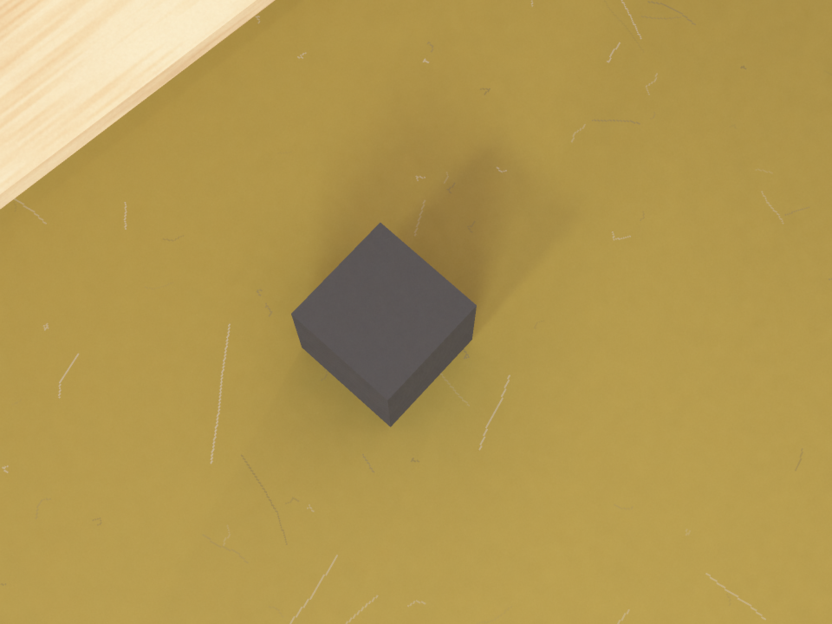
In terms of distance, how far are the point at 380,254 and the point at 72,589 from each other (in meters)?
0.097

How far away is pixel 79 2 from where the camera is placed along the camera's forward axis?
33.2 cm

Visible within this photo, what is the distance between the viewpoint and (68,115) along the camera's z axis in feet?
1.063

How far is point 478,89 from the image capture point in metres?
0.332

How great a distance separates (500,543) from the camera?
30.2 cm

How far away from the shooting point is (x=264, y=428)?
309 millimetres

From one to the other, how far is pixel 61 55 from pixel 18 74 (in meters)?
0.011

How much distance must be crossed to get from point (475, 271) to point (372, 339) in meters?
0.042

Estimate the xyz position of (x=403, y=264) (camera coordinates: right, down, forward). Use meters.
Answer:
(-0.003, -0.010, 0.291)

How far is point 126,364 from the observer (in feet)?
1.028

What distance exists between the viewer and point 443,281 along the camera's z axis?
11.43 inches

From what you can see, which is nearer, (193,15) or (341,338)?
(341,338)

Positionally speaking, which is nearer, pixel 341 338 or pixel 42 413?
pixel 341 338

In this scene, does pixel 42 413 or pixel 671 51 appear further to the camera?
pixel 671 51

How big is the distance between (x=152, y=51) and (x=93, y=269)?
53mm

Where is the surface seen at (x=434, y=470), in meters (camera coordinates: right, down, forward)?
(0.004, 0.034, 0.307)

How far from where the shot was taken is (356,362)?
28.6 centimetres
